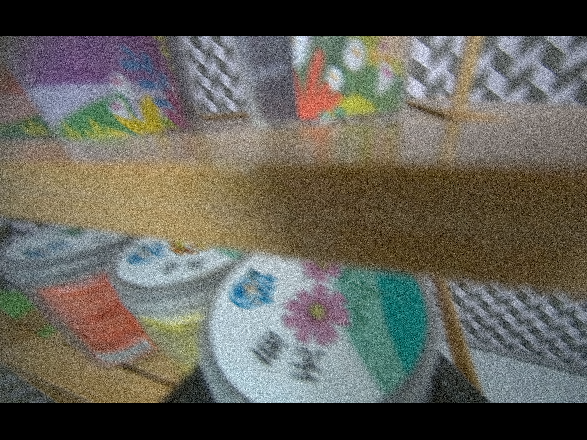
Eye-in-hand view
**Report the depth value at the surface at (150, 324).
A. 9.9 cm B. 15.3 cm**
A.

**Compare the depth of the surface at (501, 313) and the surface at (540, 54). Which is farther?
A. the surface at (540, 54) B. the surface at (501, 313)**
B.

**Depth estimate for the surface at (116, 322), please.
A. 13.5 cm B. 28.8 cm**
A.

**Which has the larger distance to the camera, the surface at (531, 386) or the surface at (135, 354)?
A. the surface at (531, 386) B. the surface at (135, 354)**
A.

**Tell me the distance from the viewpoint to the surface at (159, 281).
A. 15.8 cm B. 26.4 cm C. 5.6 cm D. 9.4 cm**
D.

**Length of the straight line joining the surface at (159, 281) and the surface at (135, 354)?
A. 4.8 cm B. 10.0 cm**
B.

